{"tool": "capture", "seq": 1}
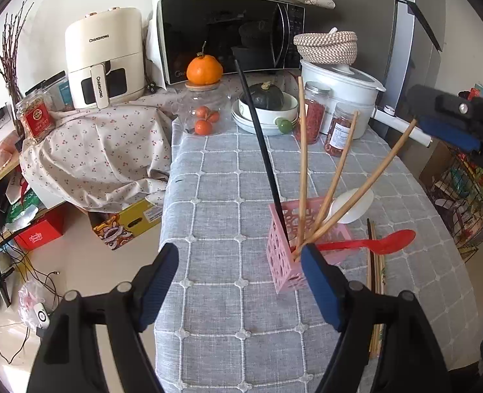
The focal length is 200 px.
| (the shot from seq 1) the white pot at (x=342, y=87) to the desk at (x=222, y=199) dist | 36 centimeters |
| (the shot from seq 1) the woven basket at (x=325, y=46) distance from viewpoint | 34 centimeters |
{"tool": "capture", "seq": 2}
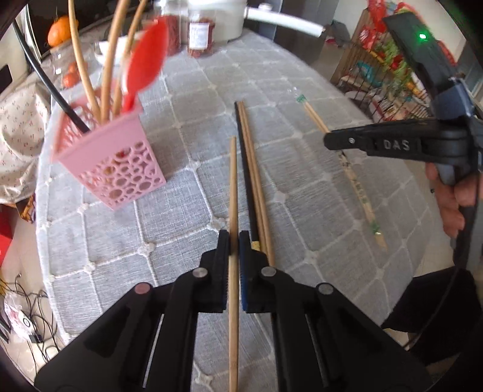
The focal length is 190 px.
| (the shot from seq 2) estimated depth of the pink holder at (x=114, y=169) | 13 centimeters |
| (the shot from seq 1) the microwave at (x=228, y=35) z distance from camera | 40 centimeters |
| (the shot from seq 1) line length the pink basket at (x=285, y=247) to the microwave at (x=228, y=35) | 53 centimeters |
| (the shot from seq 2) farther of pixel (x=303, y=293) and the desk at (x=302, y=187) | the desk at (x=302, y=187) |
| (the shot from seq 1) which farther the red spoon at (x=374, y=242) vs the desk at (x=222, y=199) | the desk |
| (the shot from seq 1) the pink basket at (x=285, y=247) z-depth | 17 centimeters |
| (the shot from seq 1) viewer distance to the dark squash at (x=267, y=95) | 42 centimeters |
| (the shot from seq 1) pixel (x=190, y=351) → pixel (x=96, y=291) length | 53 centimeters |
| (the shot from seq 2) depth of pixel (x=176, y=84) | 27 centimeters |
